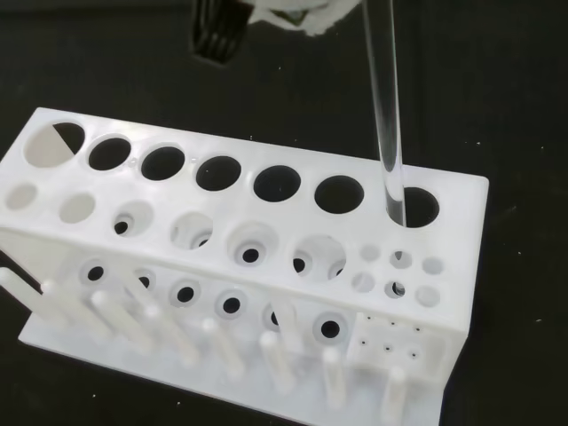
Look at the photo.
The distance from the camera to the white test tube rack at (240, 267) comes out to 22 centimetres.
The distance between the lens and the spot at pixel (390, 185) is 21 centimetres.
From the look of it, the spot at pixel (69, 137) is 29 centimetres from the camera.
Measured in 3D, the distance from the spot at pixel (21, 327) to the white test tube rack at (240, 267) is 17 centimetres.
Between the spot at pixel (21, 327) and the spot at pixel (147, 235), the greater distance from the camera belongs to the spot at pixel (21, 327).
The camera is separated from the spot at pixel (137, 303) by 30 centimetres.
The vector from the spot at pixel (147, 235) to the spot at pixel (390, 185) has a length of 10 centimetres.
Measured point to point, the spot at pixel (69, 137) and the spot at pixel (552, 297) are 27 centimetres apart.
